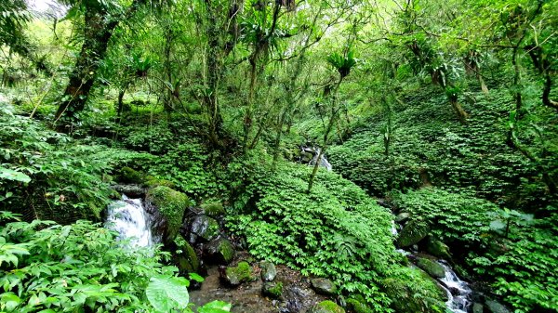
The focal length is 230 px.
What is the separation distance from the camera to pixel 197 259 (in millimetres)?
4508

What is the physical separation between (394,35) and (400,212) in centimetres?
541

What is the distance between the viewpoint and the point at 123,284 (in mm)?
1469

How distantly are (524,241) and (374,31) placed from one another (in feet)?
26.2

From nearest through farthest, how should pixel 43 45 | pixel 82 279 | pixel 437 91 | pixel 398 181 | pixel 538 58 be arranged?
pixel 82 279, pixel 43 45, pixel 538 58, pixel 398 181, pixel 437 91

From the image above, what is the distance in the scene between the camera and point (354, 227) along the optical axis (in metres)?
4.76

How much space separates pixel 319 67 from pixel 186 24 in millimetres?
4733

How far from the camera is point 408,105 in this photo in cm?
1223

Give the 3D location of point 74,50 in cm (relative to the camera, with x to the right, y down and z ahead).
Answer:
(-334, -173, 380)

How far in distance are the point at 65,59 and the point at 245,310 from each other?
5.24 meters

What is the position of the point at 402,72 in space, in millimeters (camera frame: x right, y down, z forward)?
(5077, -3448, 9594)

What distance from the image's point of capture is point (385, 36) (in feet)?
27.7

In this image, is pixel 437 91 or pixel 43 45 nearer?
pixel 43 45

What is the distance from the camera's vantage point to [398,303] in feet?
12.5

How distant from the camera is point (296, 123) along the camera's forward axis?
15.8m

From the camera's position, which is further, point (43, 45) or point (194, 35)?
point (194, 35)

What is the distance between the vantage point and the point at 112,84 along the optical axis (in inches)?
220

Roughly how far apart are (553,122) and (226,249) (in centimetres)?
887

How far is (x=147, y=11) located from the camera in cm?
385

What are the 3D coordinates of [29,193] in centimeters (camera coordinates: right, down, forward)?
(-234, 35, 218)

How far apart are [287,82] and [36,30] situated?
18.4ft

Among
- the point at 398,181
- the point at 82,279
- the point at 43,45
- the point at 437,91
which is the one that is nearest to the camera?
the point at 82,279

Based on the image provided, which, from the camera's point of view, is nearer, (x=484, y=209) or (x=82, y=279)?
(x=82, y=279)
